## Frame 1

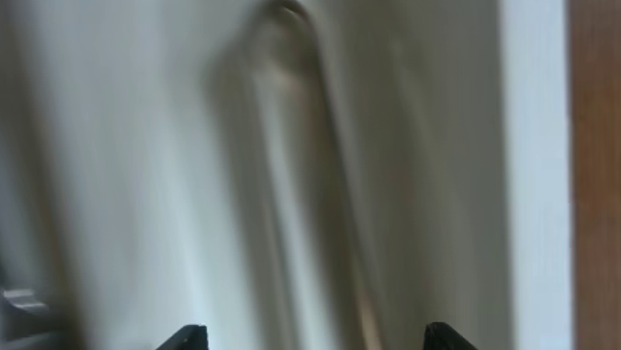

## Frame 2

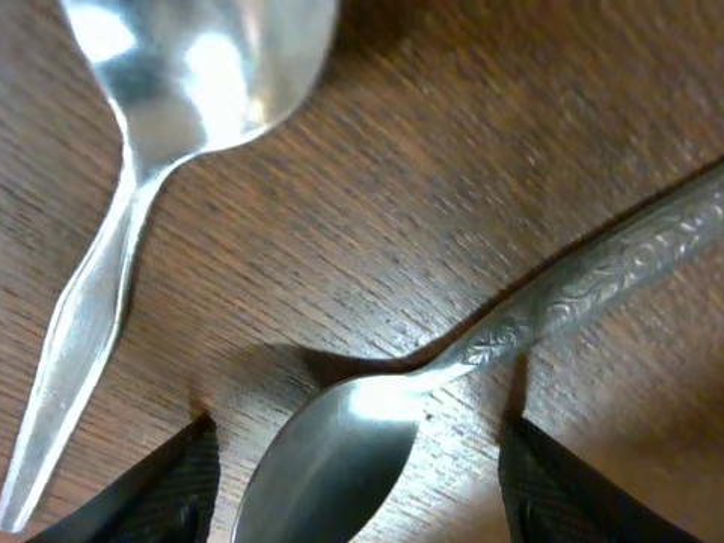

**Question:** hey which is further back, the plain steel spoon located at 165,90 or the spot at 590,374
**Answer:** the spot at 590,374

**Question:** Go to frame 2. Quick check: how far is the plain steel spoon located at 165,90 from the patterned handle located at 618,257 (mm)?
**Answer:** 68 mm

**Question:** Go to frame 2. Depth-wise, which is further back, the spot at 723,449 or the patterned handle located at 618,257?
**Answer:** the spot at 723,449

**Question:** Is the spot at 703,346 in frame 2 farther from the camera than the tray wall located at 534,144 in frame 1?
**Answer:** no

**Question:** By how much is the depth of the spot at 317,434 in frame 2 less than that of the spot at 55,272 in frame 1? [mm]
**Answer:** 58 mm

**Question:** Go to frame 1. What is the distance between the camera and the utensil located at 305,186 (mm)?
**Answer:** 153 mm

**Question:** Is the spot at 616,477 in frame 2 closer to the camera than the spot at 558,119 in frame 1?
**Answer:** yes

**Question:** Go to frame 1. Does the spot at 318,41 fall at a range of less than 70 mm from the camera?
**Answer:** no

